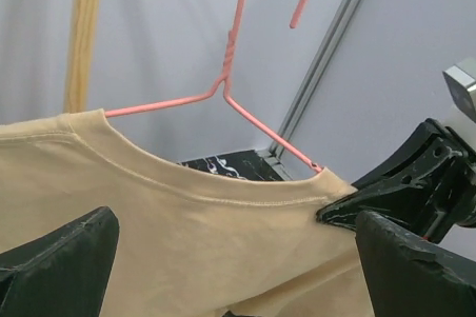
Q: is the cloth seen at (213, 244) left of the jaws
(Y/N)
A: Y
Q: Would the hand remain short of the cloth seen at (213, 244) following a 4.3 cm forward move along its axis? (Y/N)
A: Y
